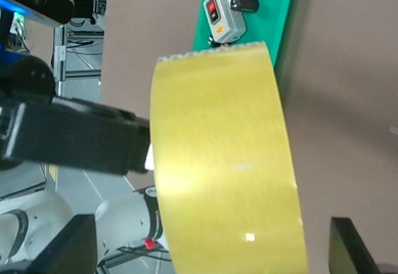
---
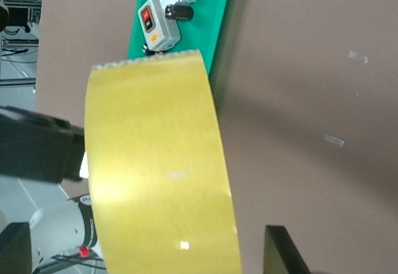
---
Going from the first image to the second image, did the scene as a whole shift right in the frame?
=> no
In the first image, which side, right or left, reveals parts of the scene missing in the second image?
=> left
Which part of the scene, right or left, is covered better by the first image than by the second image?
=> left
